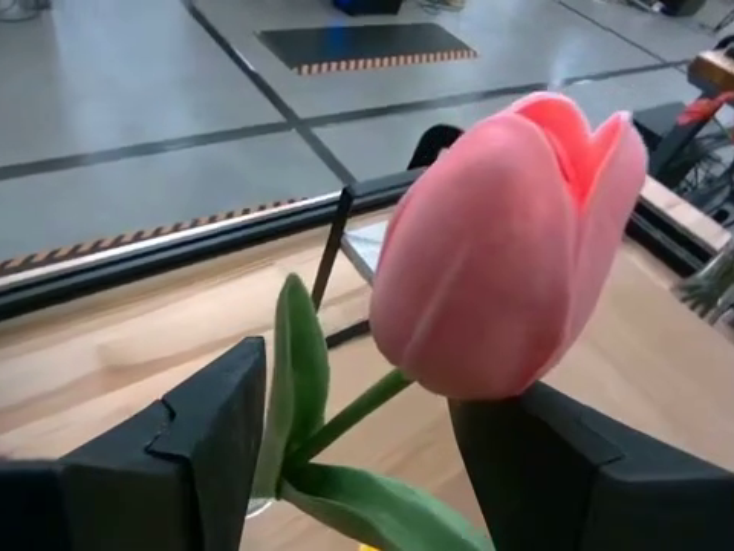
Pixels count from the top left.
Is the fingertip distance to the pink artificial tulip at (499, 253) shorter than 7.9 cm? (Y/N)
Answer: Y.
